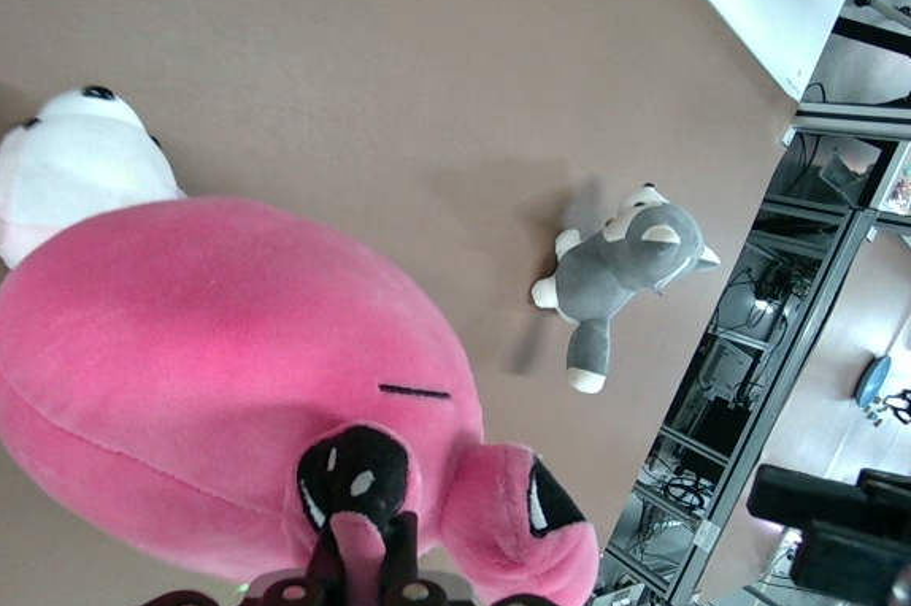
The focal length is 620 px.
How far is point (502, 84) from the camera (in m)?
0.642
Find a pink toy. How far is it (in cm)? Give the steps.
Pixel: (215, 375)
Endpoints: (25, 260), (583, 601)
Apparent span = √((583 - 25)² + (601 - 260)²) = 654 px
Physical span ≈ 18.3 cm
Distance = focal length × physical span / apparent span = 620 × 18.3 / 654 = 17.3 cm
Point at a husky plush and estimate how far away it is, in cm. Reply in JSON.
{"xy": [651, 245], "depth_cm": 67.6}
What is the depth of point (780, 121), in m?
1.000
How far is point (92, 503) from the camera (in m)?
0.166
